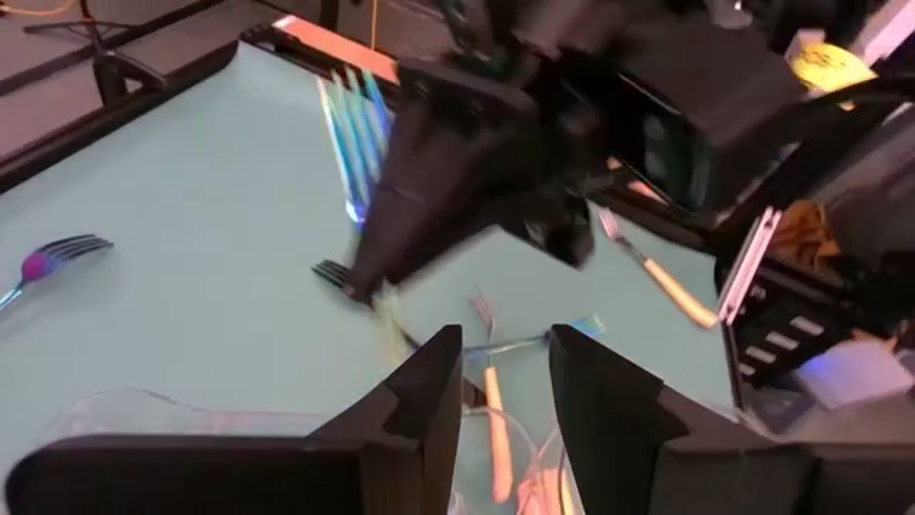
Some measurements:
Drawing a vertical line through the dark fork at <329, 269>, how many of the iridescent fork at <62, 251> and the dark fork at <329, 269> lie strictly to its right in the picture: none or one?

none

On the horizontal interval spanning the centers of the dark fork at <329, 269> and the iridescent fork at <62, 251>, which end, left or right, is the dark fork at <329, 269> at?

right

